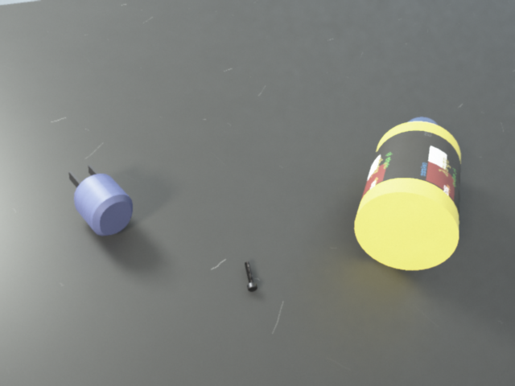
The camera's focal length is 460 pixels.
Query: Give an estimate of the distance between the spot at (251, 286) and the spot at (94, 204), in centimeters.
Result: 10.1 centimeters
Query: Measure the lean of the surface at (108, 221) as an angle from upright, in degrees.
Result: 0 deg
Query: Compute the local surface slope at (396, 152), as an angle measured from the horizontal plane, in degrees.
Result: 41 deg
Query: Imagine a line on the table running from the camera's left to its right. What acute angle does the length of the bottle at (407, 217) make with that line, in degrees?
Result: 69 deg
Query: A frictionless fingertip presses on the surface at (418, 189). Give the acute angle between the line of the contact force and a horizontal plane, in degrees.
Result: 82 deg
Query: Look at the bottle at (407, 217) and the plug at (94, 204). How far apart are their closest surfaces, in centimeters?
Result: 13.9 centimeters
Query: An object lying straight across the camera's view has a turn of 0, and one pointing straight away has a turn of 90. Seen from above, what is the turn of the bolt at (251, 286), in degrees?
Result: 79 deg
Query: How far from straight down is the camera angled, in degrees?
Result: 50 deg
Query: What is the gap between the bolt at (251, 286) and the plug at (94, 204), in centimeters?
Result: 7.5 centimeters
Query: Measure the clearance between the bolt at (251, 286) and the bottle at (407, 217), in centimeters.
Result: 7.2 centimeters
